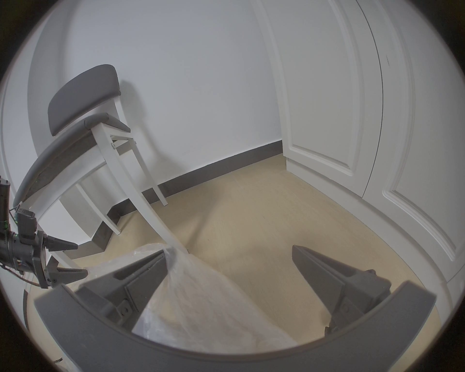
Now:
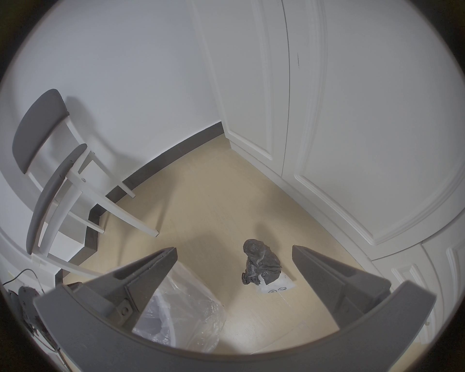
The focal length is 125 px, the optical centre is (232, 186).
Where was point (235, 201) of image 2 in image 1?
[300, 227]
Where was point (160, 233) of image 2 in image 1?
[191, 252]
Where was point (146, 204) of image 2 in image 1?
[179, 215]
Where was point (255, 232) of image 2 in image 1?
hidden
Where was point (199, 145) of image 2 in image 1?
[249, 164]
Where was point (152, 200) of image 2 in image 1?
[187, 212]
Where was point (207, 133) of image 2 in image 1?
[259, 152]
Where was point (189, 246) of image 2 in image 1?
[232, 281]
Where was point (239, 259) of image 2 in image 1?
[308, 306]
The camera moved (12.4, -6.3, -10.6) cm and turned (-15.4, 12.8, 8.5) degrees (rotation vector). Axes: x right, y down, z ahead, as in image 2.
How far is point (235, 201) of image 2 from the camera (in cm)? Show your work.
Same point in image 1: (300, 227)
Lens distortion: too large to triangulate
Depth by eye: about 51.7 cm
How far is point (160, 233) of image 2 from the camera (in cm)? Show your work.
Same point in image 1: (191, 252)
Lens distortion: too large to triangulate
Depth by eye: about 48.9 cm
